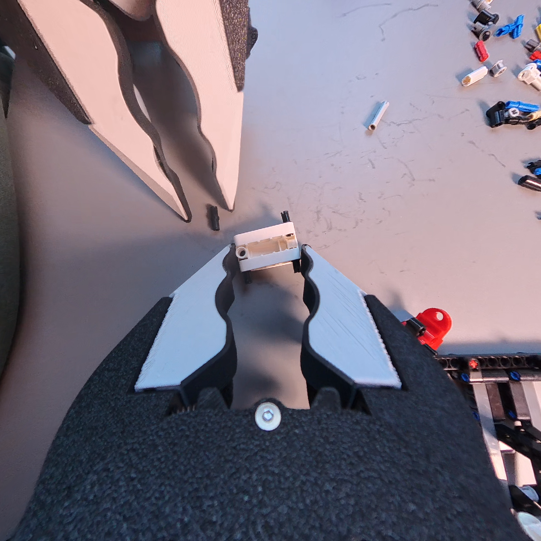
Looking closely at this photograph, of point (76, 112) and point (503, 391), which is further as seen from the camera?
point (503, 391)

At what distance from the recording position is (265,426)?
0.051 m

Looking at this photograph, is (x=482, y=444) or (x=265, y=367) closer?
(x=482, y=444)

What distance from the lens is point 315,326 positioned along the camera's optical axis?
3.13 inches

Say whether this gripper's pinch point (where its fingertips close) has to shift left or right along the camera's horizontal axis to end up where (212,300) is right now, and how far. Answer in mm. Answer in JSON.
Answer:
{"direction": "left", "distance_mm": 23}

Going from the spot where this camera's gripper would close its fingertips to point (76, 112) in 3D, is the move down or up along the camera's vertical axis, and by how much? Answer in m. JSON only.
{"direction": "up", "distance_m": 0.055}

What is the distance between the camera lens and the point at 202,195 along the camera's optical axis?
6.24 inches

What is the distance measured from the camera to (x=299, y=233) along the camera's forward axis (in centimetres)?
15.8

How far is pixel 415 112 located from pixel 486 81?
0.218 feet

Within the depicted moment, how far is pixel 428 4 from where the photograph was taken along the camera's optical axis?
0.609 ft

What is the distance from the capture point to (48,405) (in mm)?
137

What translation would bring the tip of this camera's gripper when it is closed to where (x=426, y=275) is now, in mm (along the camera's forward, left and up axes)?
(6, -109, -18)

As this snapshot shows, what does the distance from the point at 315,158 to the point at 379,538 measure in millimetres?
181

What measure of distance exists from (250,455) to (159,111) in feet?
0.681

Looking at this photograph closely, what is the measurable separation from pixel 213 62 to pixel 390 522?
0.501ft

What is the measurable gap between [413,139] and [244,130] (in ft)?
0.415

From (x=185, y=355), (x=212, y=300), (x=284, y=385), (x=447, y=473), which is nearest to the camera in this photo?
(x=447, y=473)

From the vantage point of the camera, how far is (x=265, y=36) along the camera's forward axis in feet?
0.576

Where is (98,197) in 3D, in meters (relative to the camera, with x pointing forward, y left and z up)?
(0.155, 0.117, 0.050)

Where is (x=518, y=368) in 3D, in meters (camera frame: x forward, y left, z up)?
(0.141, -0.154, -0.061)

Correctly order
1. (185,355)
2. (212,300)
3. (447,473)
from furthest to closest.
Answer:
(212,300) > (185,355) > (447,473)

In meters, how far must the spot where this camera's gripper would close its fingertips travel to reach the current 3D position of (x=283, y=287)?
0.027

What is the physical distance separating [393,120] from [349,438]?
0.683ft

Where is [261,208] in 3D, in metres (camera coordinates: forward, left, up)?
(0.159, 0.006, 0.044)

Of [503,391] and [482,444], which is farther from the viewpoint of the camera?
[503,391]

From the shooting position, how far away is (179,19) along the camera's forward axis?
0.088m

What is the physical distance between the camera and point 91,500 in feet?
0.132
